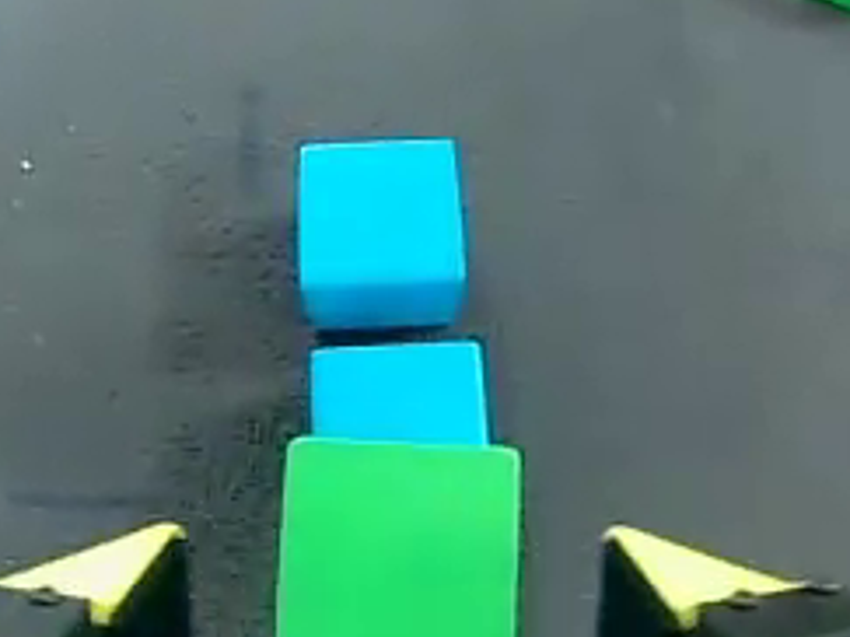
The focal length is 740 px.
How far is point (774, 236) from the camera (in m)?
0.168
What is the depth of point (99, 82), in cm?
18.5
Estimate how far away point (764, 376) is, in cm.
15.6
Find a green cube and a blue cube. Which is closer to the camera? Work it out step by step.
Green cube: pixel (400, 537), depth ≈ 8.4 cm
Blue cube: pixel (376, 204), depth ≈ 13.8 cm
Compare the depths: 8.4 < 13.8
Closer to the camera: green cube
